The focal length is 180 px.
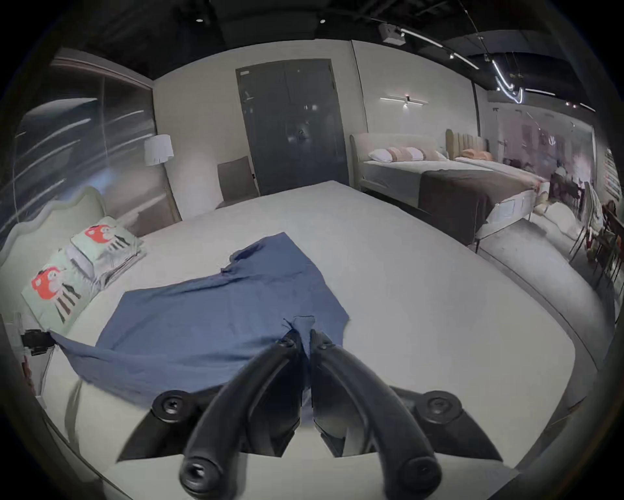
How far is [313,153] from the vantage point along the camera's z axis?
2.551 metres

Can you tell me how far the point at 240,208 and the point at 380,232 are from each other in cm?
82.8

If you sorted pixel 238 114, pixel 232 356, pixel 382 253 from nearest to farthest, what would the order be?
pixel 232 356 → pixel 382 253 → pixel 238 114

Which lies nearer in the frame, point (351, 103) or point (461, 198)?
point (461, 198)

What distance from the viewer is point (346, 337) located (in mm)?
250

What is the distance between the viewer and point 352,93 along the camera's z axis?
217.0 centimetres

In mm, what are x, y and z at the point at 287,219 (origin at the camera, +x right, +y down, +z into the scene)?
(-95, -124, 712)

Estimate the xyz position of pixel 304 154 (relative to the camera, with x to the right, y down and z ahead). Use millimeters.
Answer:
(-109, -1439, 2532)

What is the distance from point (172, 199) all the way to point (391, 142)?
349.2 cm

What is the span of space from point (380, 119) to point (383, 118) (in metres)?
0.093

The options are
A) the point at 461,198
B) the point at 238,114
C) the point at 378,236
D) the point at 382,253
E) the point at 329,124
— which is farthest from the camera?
the point at 329,124

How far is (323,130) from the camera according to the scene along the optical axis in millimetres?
2404

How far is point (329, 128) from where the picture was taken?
2407 mm

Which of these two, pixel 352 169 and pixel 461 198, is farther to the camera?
pixel 352 169

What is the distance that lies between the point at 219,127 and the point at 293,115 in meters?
1.070

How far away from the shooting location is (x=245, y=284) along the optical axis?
15.26 inches

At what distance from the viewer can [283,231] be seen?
0.585m

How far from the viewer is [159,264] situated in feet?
1.874

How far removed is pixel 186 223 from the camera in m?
1.035

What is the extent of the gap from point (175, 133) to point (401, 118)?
3684 millimetres

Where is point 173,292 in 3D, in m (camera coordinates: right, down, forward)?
(-0.373, 0.111, 0.398)

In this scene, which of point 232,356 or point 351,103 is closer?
point 232,356

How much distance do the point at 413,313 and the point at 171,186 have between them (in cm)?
316.5
